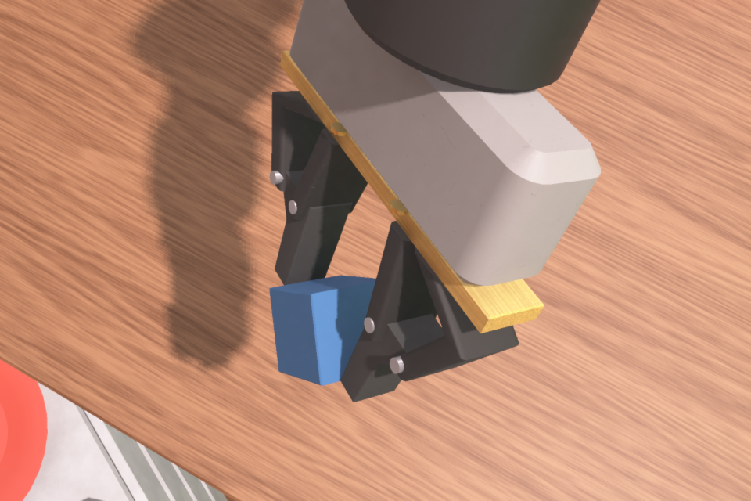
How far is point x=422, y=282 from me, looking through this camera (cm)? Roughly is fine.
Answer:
The depth is 22cm.
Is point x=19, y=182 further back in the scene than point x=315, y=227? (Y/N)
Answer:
Y
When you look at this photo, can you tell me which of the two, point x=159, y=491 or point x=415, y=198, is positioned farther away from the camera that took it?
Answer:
I'd go with point x=159, y=491.
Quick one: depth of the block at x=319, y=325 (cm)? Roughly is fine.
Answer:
I'd estimate 25cm.
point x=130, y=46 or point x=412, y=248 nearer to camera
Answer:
Closer: point x=412, y=248
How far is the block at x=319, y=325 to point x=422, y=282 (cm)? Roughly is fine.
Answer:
Estimated: 4cm.
